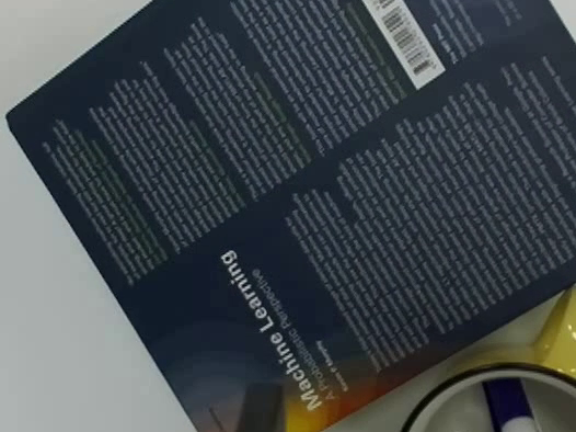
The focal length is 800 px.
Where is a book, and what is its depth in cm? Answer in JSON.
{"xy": [333, 149], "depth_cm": 35.7}
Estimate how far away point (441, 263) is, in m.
0.35
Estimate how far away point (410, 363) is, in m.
0.36
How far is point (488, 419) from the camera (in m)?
0.39
